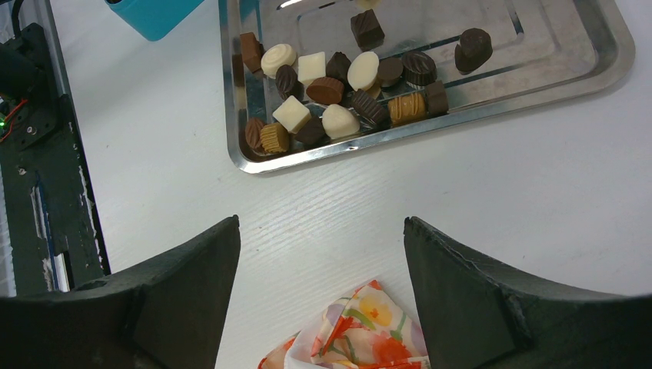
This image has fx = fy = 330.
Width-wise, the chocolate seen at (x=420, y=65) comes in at 26 millimeters.
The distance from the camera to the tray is 273 millimeters.
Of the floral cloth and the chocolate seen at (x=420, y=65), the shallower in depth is the floral cloth.
